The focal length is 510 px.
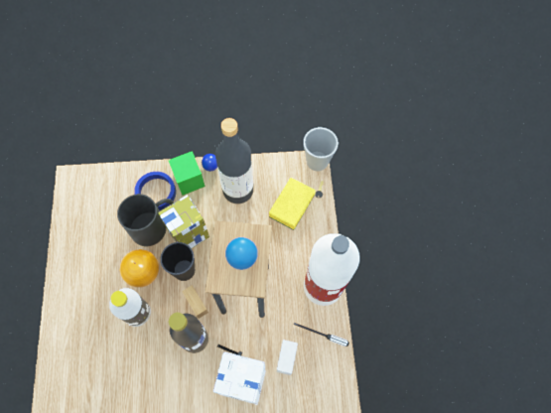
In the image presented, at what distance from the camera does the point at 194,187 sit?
4.013ft

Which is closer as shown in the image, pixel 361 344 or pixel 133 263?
pixel 133 263

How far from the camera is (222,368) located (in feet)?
2.92

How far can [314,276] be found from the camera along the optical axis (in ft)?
3.20

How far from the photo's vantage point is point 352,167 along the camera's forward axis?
2.00 meters

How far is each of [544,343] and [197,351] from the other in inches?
50.63

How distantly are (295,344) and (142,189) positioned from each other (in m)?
0.52

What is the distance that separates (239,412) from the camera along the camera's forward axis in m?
1.06

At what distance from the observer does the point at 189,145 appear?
6.670 feet

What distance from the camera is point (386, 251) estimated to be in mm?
1878

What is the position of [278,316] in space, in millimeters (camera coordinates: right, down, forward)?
(7, 241, 1132)

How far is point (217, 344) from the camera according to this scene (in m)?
1.11

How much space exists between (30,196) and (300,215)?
1246 mm

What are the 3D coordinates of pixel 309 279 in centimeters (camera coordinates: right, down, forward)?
(6.8, 14.7, 103.4)

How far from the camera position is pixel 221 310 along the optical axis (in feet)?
3.56

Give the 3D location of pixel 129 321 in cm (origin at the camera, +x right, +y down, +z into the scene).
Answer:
(-30.0, 23.5, 105.6)

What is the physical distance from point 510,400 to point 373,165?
93.9cm

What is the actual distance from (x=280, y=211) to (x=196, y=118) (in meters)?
1.02

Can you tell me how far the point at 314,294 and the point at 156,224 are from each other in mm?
372
